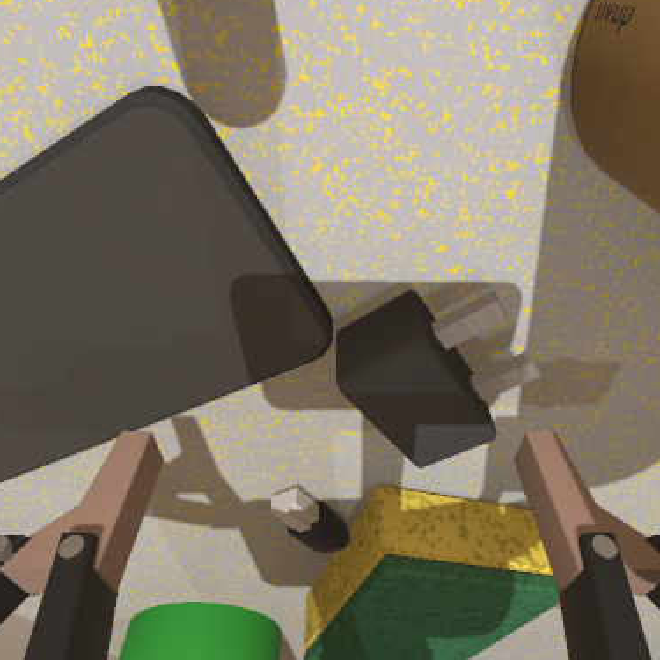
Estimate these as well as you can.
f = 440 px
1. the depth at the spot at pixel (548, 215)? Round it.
About 10 centimetres.
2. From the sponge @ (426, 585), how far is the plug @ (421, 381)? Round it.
About 9 centimetres.
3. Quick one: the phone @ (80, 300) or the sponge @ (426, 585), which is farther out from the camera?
The sponge.
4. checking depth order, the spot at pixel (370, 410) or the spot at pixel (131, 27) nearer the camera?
The spot at pixel (131, 27).
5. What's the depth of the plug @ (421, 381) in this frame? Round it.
About 10 centimetres.
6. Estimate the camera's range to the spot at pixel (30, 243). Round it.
About 10 centimetres.
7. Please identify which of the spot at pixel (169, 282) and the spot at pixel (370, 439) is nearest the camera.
The spot at pixel (169, 282).
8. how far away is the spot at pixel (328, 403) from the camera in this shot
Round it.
About 14 centimetres.
